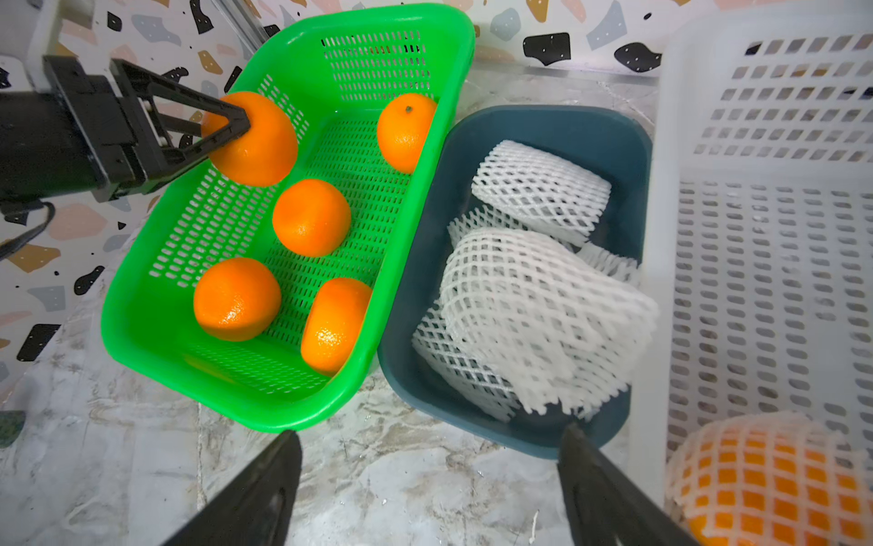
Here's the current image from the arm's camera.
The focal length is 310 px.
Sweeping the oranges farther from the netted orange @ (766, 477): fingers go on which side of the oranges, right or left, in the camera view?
right

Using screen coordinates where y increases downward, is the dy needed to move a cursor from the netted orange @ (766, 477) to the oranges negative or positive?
negative

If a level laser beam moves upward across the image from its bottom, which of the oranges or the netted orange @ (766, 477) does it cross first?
the netted orange

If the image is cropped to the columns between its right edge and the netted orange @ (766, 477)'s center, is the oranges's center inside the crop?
no

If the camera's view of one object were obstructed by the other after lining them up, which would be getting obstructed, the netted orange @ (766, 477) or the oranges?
the oranges

